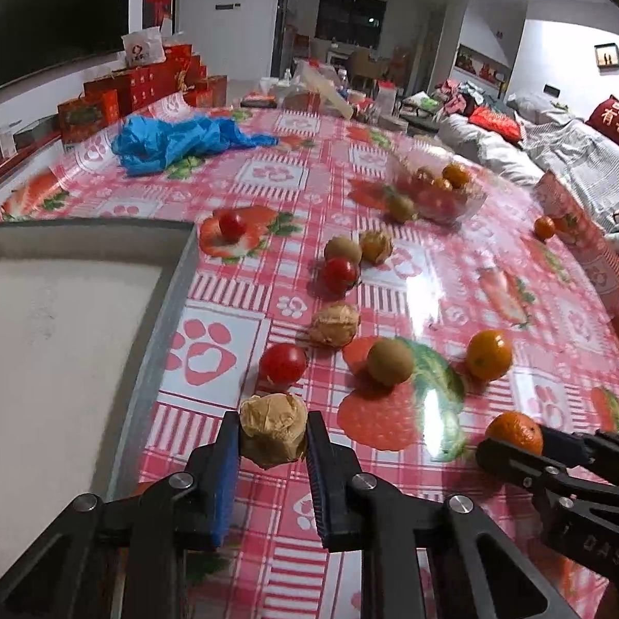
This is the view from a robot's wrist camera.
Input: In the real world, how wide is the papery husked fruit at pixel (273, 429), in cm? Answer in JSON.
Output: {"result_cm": 2.3}
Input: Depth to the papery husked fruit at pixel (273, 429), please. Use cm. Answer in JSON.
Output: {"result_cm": 10.5}
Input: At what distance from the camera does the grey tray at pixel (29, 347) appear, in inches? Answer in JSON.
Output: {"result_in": 6.5}
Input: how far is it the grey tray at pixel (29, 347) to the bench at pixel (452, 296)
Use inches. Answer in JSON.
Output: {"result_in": 12.5}
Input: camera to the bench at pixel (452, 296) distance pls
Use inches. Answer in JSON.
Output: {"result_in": 9.1}
